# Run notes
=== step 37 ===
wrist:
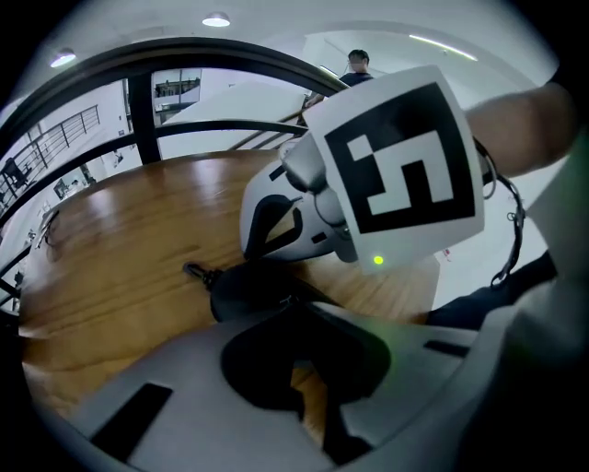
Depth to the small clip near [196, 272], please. about 13.7 cm
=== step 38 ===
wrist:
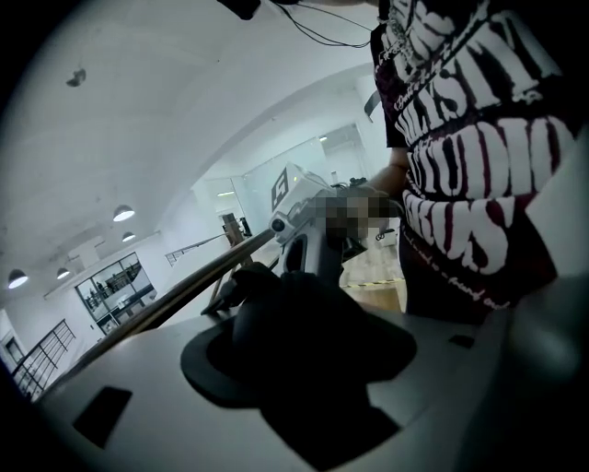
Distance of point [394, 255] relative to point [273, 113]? about 245.8 cm
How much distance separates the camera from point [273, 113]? about 135.6 cm
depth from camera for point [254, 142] about 292.5 cm
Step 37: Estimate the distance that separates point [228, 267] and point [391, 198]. about 17.0 cm
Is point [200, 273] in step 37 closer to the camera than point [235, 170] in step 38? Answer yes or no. yes
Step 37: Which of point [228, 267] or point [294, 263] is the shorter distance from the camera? point [228, 267]
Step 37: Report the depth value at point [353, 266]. about 21.7 cm
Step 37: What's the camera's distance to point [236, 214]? about 20.7 cm
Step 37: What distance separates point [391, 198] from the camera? about 5.8 cm
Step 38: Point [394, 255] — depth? about 172.6 cm
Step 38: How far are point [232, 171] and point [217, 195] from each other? about 84.6 cm
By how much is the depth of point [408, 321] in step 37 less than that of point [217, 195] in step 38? 322.1 cm
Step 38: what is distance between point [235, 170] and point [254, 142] about 113.3 cm
